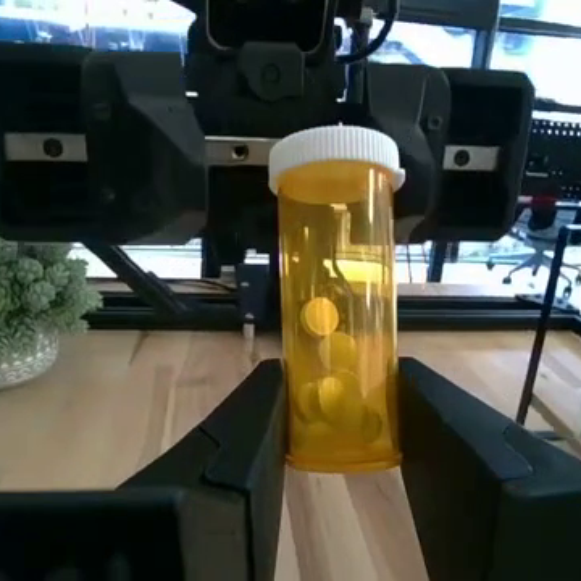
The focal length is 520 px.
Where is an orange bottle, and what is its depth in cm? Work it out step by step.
Position in the image: (334, 163)
Edge pixels: (336, 126), (336, 470)
Apparent size = 470 - 126 = 344 px
Actual size ~ 6.4 cm
Distance from the camera = focal length * actual size / apparent size = 520 * 6.4 / 344 = 9.7 cm
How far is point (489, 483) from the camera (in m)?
0.060
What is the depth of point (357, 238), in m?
0.100
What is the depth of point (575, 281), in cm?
353.1
